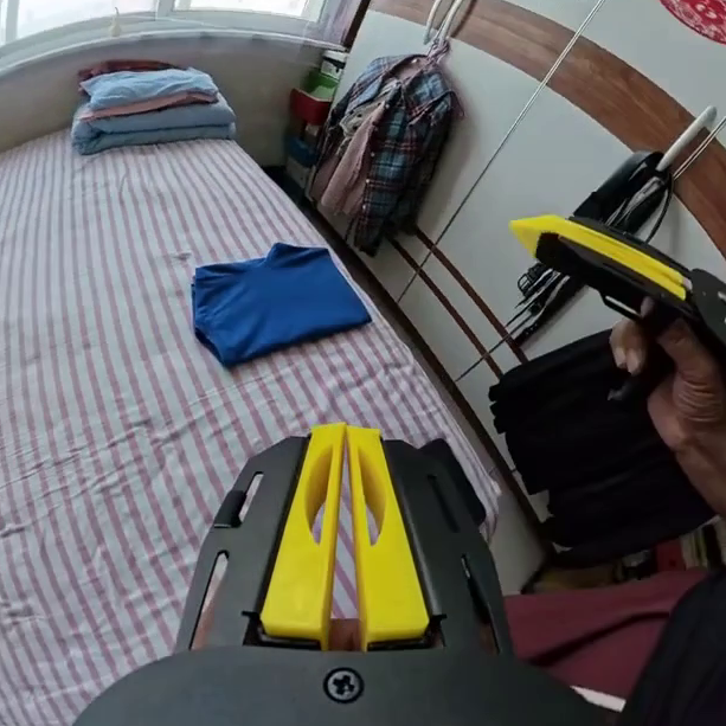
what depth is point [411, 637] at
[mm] 52 millimeters from the camera.
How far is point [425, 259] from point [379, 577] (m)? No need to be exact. ~1.62 meters
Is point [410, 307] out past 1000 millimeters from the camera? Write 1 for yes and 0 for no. 1
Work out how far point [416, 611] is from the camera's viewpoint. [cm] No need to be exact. Roughly 6 centimeters.
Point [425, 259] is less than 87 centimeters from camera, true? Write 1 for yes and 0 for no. 0
